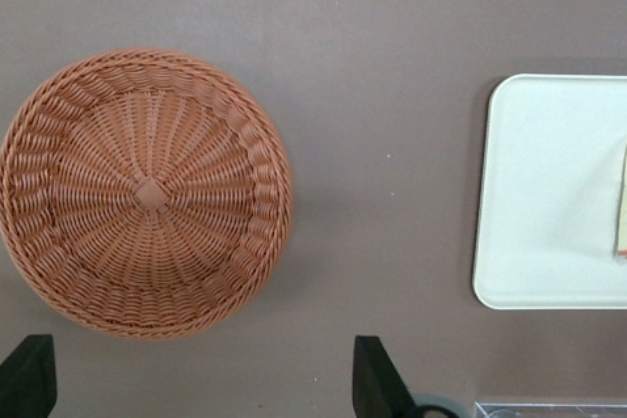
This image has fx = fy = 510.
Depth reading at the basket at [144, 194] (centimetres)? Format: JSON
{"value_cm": 54.2}
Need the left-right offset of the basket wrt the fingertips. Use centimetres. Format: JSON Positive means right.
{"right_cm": -9.3}
